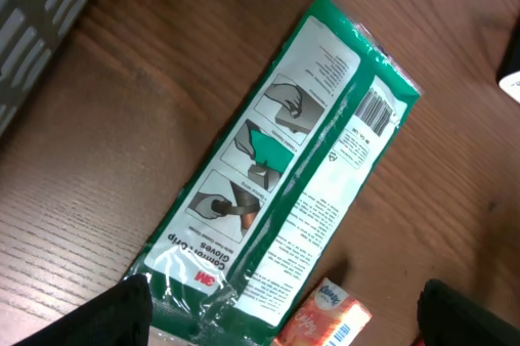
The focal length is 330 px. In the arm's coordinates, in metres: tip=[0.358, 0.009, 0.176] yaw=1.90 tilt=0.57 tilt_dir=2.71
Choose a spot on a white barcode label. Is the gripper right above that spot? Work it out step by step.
White barcode label: pixel (374, 111)
Going straight down, the gripper lands at: (194, 210)
Gap right in the picture ~ 0.161 m
Gap up in the picture ~ 0.085 m
Picture right, in the arm's axes = (cos(yaw), sin(yaw)) = (cos(1.90), sin(1.90)) = (-0.323, 0.946)
Picture up, in the arm's axes = (-sin(yaw), cos(yaw)) = (-0.946, -0.323)
Move = gap right * picture right + gap up * picture up = 0.161 * (-0.323, 0.946) + 0.085 * (-0.946, -0.323) = (-0.132, 0.125) m
Target = tip + move = (0.358, 0.009) + (-0.132, 0.125) = (0.226, 0.134) m
Distance to move = sqrt((-0.132)**2 + 0.125**2) = 0.182 m
Lined up (within 0.02 m)? 0.182 >= 0.02, so no
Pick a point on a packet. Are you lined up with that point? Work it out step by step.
Packet: pixel (237, 243)
Going straight down, the gripper lands at: (194, 210)
Gap right in the picture ~ 0.034 m
Gap up in the picture ~ -0.028 m
Picture right, in the arm's axes = (cos(yaw), sin(yaw)) = (cos(1.90), sin(1.90)) = (-0.323, 0.946)
Picture up, in the arm's axes = (-sin(yaw), cos(yaw)) = (-0.946, -0.323)
Move = gap right * picture right + gap up * picture up = 0.034 * (-0.323, 0.946) + (-0.028) * (-0.946, -0.323) = (0.016, 0.041) m
Target = tip + move = (0.358, 0.009) + (0.016, 0.041) = (0.374, 0.050) m
Distance to move = sqrt(0.016**2 + 0.041**2) = 0.044 m
Lined up (within 0.02 m)? 0.044 >= 0.02, so no
